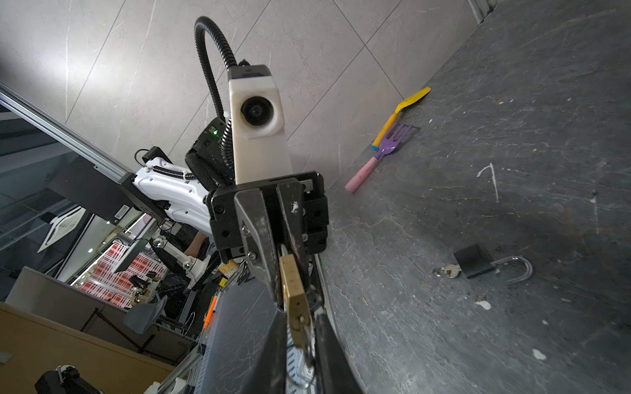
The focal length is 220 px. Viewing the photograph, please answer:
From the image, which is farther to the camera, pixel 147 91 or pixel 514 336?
pixel 147 91

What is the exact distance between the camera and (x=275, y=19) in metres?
0.586

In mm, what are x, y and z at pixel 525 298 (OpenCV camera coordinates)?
(220, 94, 218)

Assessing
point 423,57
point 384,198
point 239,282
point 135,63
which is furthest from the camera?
point 239,282

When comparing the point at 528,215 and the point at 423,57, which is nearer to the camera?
the point at 528,215

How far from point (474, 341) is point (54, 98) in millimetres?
1010

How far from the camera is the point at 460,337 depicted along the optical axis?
0.238 meters

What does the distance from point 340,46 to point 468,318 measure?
2.149 ft

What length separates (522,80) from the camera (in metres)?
0.366

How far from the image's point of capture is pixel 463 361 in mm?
225

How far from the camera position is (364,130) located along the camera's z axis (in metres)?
0.725

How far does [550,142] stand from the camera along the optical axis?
0.919 ft

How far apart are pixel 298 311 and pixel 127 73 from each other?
77.6 centimetres

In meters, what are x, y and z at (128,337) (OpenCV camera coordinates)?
(-1.867, 1.426, 2.385)

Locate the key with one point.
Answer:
(308, 348)

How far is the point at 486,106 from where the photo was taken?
0.393m

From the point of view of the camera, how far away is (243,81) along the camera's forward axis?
0.459 feet

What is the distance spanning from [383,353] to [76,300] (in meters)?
3.216
